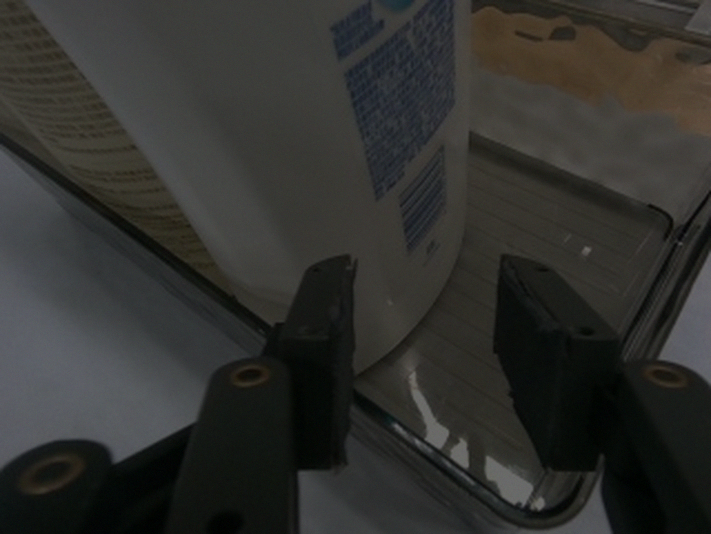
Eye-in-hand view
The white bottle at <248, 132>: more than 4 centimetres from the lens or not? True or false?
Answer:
True
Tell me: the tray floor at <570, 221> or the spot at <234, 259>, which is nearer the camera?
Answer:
spot at <234, 259>
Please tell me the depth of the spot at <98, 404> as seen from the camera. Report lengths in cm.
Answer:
19.5
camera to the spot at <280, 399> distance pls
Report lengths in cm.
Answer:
6.4
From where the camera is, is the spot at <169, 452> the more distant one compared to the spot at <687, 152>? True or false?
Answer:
False
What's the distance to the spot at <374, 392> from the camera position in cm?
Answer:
17.7
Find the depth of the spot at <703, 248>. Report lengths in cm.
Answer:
10.8
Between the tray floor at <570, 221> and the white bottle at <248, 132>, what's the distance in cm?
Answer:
15.9
